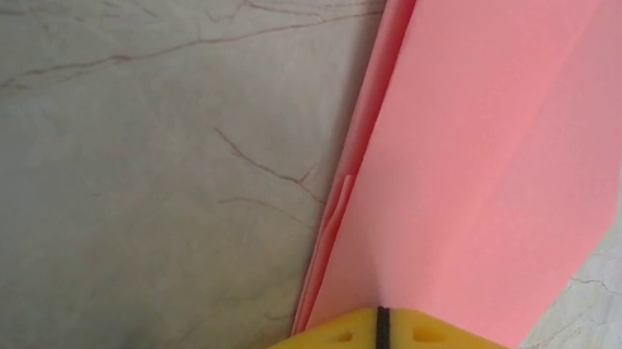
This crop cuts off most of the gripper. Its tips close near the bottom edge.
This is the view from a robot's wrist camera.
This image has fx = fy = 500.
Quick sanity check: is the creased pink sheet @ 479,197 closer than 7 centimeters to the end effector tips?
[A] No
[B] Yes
B

